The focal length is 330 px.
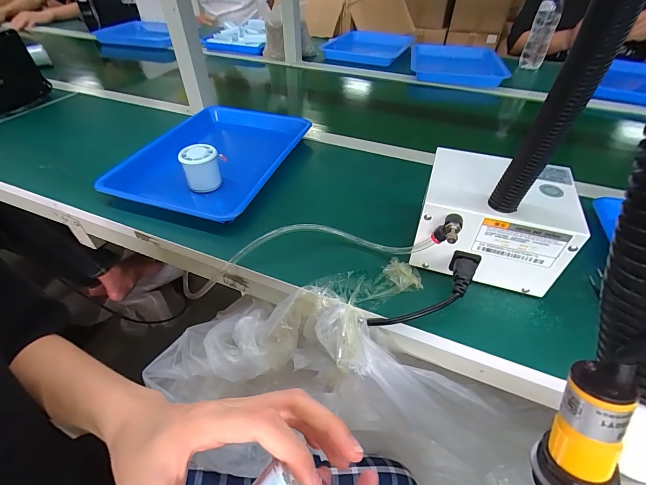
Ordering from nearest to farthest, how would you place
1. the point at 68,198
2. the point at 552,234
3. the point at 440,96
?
the point at 552,234, the point at 68,198, the point at 440,96

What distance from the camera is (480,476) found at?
17.62 inches

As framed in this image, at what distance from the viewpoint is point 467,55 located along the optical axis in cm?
106.9

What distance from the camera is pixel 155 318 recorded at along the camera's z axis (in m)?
1.15

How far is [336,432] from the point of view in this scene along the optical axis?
0.589 ft

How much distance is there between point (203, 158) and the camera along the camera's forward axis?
0.51m

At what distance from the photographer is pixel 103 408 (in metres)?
0.23

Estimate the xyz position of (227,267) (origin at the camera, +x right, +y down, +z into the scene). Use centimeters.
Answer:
(-12.8, 3.4, 44.0)

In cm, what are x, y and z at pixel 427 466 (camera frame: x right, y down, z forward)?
(16.3, 34.9, 51.3)

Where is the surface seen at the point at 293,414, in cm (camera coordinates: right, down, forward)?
(-1.7, 9.9, 18.9)

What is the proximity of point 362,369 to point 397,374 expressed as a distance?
0.04 m

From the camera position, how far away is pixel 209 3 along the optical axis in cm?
153.2

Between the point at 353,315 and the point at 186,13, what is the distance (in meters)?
0.74

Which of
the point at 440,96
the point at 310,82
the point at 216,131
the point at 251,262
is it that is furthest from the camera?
the point at 310,82

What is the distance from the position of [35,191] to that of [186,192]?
0.24 meters

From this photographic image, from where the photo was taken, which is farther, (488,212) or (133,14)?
(133,14)

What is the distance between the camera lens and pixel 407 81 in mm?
942

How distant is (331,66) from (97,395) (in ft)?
3.46

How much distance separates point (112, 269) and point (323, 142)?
2.852ft

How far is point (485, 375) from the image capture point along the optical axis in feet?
1.21

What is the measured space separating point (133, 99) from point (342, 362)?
821 mm

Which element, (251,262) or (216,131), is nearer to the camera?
(251,262)

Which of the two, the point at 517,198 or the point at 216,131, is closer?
the point at 517,198
